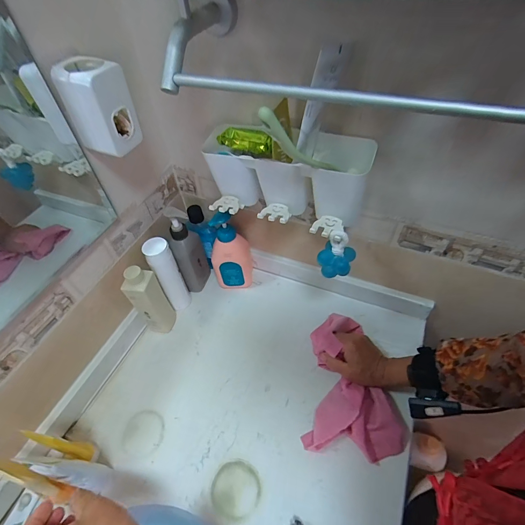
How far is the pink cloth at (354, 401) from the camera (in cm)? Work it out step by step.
Opposite edges: (331, 314), (376, 463)
Actual span ≈ 26.8 cm
Span in pixels = √((376 - 331)² + (463 - 314)²) = 156 px
Focal length ≈ 320 px
Distance from the camera = focal length · actual span / span in pixels = 320 · 26.8 / 156 = 55.0 cm
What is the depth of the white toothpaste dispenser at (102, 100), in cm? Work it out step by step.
Opposite edges: (77, 56), (124, 155)
Actual span ≈ 14.3 cm
Span in pixels = √((124 - 77)² + (155 - 56)²) = 110 px
Distance from the camera = focal length · actual span / span in pixels = 320 · 14.3 / 110 = 41.6 cm
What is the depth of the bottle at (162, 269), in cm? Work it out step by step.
Opposite edges: (150, 238), (185, 308)
Actual span ≈ 15.8 cm
Span in pixels = √((185 - 150)² + (308 - 238)²) = 78 px
Distance from the camera = focal length · actual span / span in pixels = 320 · 15.8 / 78 = 64.8 cm
